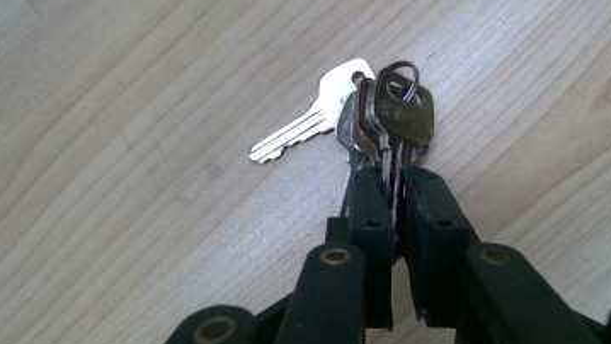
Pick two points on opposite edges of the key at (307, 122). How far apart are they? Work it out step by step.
Actual size ≈ 4.7 cm
Endpoints: (270, 159), (367, 63)
Apparent size = √((367 − 270)² + (159 − 63)²) = 136 px
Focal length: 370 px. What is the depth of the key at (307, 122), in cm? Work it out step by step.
Depth = focal length × actual size ÷ apparent size = 370 × 4.7 ÷ 136 = 12.8 cm
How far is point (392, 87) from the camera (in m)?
0.10
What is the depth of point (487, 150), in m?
0.12
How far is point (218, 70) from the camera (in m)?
0.14
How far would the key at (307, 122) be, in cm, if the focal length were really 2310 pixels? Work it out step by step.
Depth = focal length × actual size ÷ apparent size = 2310 × 4.7 ÷ 136 = 79.8 cm
